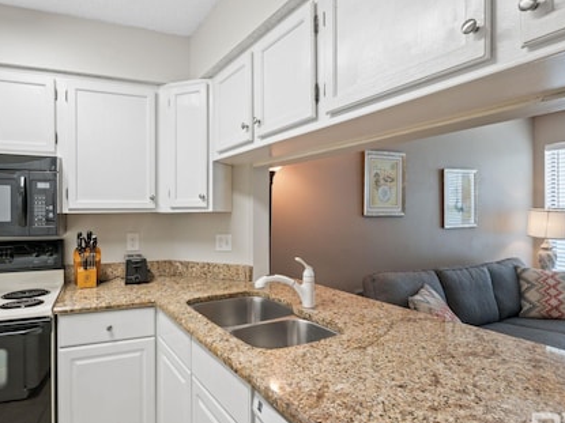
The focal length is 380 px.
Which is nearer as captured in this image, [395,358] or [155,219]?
[395,358]

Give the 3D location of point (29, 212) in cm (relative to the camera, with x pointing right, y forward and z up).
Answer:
(-139, 190, -1)

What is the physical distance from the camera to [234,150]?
198cm

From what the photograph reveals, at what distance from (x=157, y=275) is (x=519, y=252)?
171 inches

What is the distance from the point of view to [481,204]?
453 cm

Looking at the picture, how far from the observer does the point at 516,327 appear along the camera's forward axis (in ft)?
11.8

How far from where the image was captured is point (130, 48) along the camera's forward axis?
231 cm

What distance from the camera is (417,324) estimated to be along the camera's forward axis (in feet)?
5.14

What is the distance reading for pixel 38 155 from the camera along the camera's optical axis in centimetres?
199

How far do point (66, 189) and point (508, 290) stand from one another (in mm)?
3971

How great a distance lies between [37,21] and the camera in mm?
2041

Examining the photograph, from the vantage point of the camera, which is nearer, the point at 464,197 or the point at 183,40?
the point at 183,40

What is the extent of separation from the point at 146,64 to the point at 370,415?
231cm

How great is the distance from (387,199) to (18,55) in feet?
10.2

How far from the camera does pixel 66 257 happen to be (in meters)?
2.29

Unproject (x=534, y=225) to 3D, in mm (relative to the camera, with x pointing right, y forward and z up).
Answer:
(2672, 4518, -149)

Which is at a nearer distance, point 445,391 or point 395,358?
point 445,391

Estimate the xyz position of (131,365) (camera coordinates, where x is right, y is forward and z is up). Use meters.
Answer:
(-0.78, 1.84, -0.79)

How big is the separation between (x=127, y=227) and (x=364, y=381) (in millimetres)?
1996

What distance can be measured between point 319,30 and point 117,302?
1536 millimetres

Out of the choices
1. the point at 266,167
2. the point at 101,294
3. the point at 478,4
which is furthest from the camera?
the point at 266,167

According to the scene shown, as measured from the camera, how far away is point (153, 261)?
2590 millimetres

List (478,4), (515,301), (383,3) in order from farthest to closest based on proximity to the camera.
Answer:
(515,301), (383,3), (478,4)
